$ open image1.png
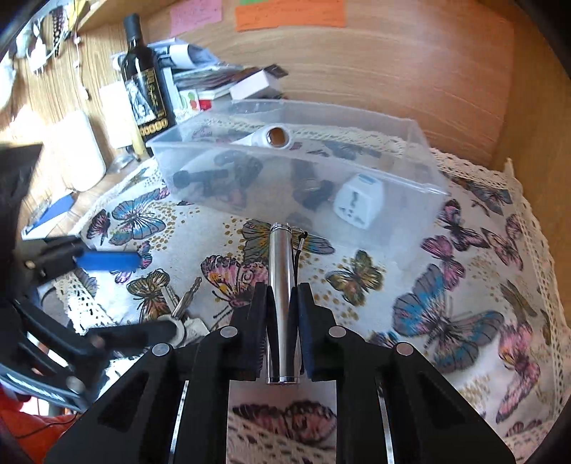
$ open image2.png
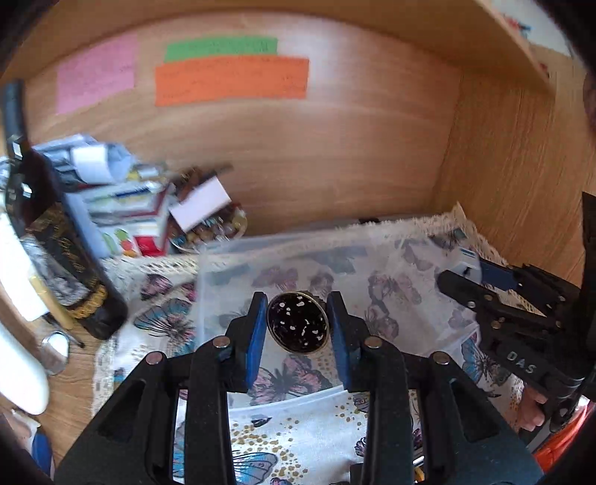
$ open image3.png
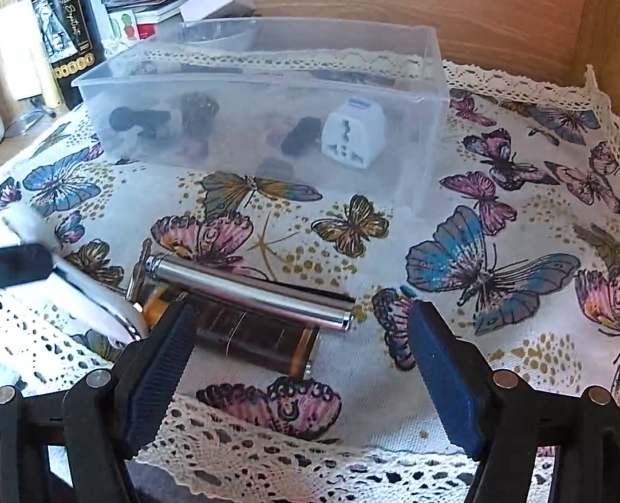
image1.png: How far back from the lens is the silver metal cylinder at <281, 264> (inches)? 5.0
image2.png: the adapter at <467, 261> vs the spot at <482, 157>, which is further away spot at <482, 157>
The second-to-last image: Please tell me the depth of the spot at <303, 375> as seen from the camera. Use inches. 7.3
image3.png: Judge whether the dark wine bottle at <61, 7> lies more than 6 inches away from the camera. yes
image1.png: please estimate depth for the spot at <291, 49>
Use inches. 11.3
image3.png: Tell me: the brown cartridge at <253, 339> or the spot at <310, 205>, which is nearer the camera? brown cartridge at <253, 339>
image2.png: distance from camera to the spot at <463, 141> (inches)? 13.0
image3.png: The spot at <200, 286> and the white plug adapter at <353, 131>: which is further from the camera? white plug adapter at <353, 131>
